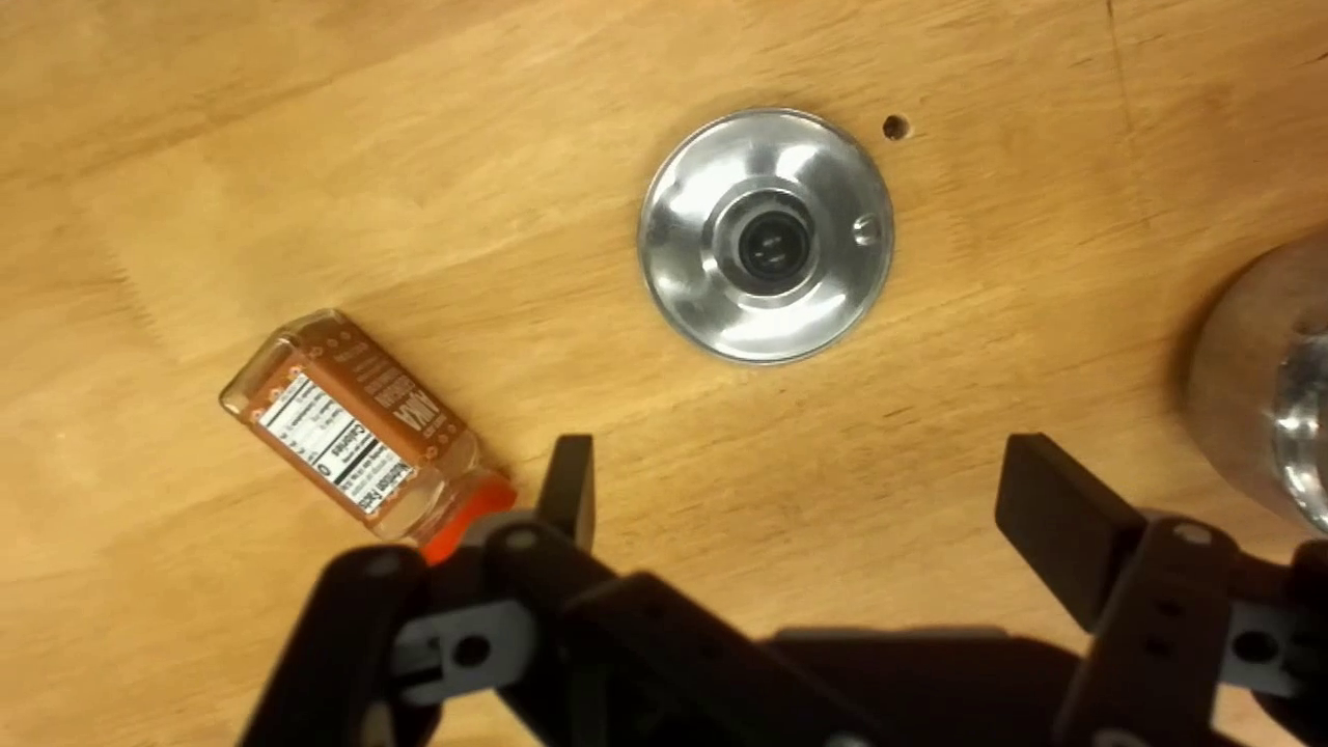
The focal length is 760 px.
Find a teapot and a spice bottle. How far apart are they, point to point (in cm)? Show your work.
Teapot: at (1238, 384), depth ≈ 26.4 cm
Spice bottle: at (349, 420), depth ≈ 27.6 cm
Gap across the image ≈ 31.3 cm
Depth gap = 27.6 - 26.4 = 1.2 cm
Straight-line distance = √(gap across the image² + depth gap²) = √(31.3² + 1.2²) = 31.3 cm
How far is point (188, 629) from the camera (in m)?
0.361
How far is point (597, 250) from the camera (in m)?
0.300
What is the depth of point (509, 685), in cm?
11.4
